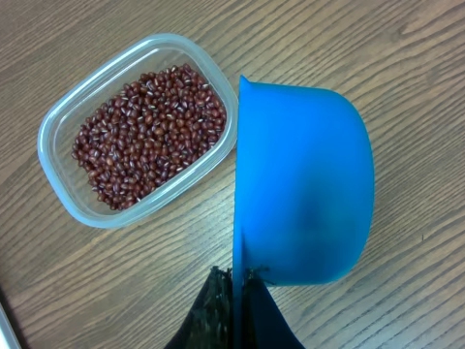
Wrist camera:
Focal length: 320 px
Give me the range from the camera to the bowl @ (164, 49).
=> I'd estimate 25.7 cm.
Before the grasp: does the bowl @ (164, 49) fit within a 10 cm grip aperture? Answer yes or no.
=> No.
